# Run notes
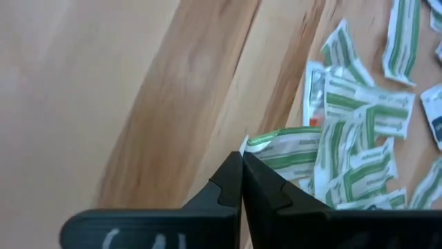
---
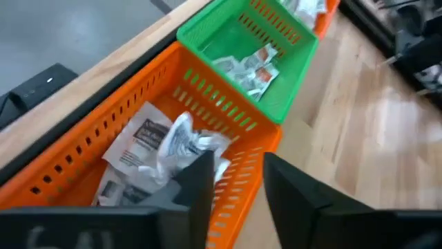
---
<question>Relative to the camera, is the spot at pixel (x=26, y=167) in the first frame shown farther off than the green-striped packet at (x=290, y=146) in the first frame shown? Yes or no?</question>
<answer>No.</answer>
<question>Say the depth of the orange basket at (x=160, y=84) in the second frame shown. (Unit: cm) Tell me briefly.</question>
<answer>18.4 cm from the camera.</answer>
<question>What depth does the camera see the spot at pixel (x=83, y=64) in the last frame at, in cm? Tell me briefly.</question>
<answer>That's 102.3 cm.</answer>
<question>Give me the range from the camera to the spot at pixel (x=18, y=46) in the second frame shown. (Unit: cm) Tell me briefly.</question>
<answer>92.9 cm, roughly.</answer>
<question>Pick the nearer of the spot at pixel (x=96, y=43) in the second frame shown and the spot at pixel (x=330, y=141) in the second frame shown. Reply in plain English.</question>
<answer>Closer: the spot at pixel (x=330, y=141) in the second frame shown</answer>
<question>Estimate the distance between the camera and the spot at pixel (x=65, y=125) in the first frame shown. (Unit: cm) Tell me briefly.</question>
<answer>Estimated at 10.0 cm.</answer>
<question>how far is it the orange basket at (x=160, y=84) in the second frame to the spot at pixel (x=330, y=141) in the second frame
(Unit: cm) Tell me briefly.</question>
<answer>roughly 23.5 cm</answer>
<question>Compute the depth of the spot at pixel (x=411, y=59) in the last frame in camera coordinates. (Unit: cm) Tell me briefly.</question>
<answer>Looks like 47.3 cm.</answer>
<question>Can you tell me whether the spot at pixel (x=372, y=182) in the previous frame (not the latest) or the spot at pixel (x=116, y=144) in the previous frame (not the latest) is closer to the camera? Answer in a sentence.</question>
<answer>The nearer one is the spot at pixel (x=116, y=144) in the previous frame (not the latest).</answer>
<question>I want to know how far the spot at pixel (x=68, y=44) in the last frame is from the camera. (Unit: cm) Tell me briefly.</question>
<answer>I'd say 102.4 cm.</answer>
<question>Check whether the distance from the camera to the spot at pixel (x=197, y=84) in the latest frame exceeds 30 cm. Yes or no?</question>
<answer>No.</answer>
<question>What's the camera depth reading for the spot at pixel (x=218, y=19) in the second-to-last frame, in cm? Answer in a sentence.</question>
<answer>The spot at pixel (x=218, y=19) in the second-to-last frame sits about 12.7 cm away.</answer>
